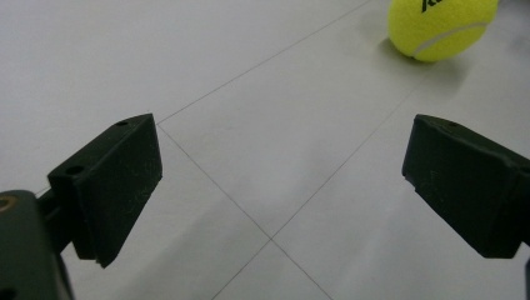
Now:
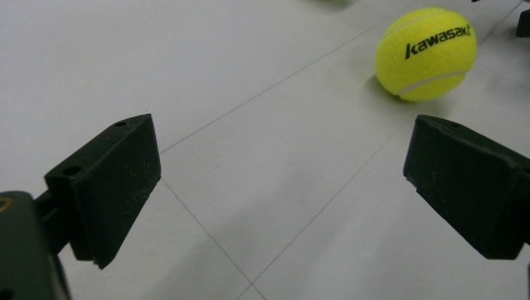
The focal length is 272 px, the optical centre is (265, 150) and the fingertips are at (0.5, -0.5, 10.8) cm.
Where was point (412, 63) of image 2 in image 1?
[429, 16]
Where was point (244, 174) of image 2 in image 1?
[257, 135]
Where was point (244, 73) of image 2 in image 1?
[251, 39]
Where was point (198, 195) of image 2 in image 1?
[211, 155]
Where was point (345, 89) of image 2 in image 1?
[357, 51]
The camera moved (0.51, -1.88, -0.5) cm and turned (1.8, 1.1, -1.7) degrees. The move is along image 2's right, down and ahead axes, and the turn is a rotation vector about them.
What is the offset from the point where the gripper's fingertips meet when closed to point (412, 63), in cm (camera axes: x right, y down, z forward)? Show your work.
Match in image 1: (429, 16)
Lens distortion: small
Without the rotation = (429, 16) rotated by (-1.8, -1.1, 1.7) degrees = (423, 33)
Shift in y = 33 − 63 = -30 px
Pixels from centre = 33 − 150 = -117 px
Depth = (focal length × move down − pixels from centre × move ahead) ÷ shift = (272 × (-1.88) − (-117) × (-0.5)) ÷ (-30) = (-511.36 − 58.5) ÷ (-30) = -569.86 ÷ (-30) = 19.0 cm
Right of the camera = (x − centre x) × depth ÷ focal length = (412 − 265) × 19.0 ÷ 272 = 10.3 cm
Down from the camera = (y − centre y) × depth ÷ focal length = (63 − 150) × 19.0 ÷ 272 = -6.1 cm
From the fingertips = (right, down, depth) − fingertips = (10.3, -6.1, 19.0) − (0.5, -0.5, 10.8) = (9.8, -5.6, 8.2) cm
If I closed now, would that point be between the fingertips? no
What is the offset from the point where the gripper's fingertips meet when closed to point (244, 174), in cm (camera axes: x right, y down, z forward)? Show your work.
Match in image 1: (257, 135)
Lens distortion: small
Without the rotation = (257, 135) rotated by (-1.8, -1.1, 1.7) degrees = (252, 143)
Shift in y = 143 − 174 = -31 px
Pixels from centre = 143 − 150 = -7 px
Depth = (focal length × move down − pixels from centre × move ahead) ÷ shift = (272 × (-1.88) − (-7) × (-0.5)) ÷ (-31) = (-511.36 − 3.5) ÷ (-31) = -514.86 ÷ (-31) = 16.6 cm
Right of the camera = (x − centre x) × depth ÷ focal length = (244 − 265) × 16.6 ÷ 272 = -1.3 cm
Down from the camera = (y − centre y) × depth ÷ focal length = (174 − 150) × 16.6 ÷ 272 = 1.5 cm
From the fingertips = (right, down, depth) − fingertips = (-1.3, 1.5, 16.6) − (0.5, -0.5, 10.8) = (-1.8, 2.0, 5.8) cm
If I closed now, would that point be between the fingertips? no
